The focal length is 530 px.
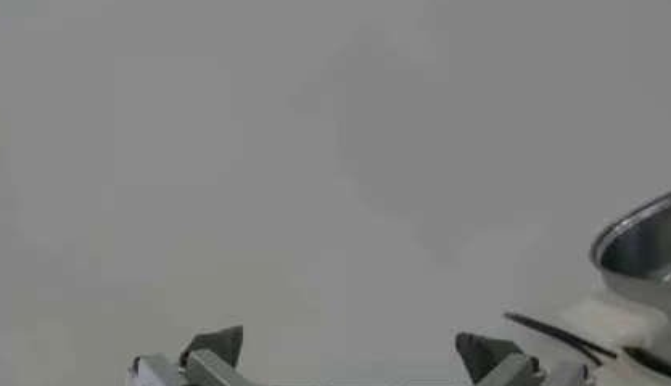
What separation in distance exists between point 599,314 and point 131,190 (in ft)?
1.70

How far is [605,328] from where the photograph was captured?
394 millimetres

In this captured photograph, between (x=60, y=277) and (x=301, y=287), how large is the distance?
0.979 ft

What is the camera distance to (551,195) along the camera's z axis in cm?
65.6

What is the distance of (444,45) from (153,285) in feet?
1.51

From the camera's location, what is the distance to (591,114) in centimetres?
65.4

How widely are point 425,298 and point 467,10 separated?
35.2cm

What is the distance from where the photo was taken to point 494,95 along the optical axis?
0.65 meters

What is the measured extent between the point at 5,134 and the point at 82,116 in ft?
0.32

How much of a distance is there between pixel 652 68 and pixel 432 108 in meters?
0.27

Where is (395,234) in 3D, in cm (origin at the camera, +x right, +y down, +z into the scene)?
(7.3, 5.1, 65.2)

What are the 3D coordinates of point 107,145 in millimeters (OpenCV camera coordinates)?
(-278, -57, 638)

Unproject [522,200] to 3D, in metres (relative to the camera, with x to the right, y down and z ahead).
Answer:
(0.229, 0.009, 0.655)

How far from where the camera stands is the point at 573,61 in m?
0.65

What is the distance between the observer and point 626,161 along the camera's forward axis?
0.66 meters

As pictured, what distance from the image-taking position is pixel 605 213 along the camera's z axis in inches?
25.97

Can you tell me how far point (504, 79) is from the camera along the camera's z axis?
0.65 meters

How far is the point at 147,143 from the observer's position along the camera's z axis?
640 millimetres
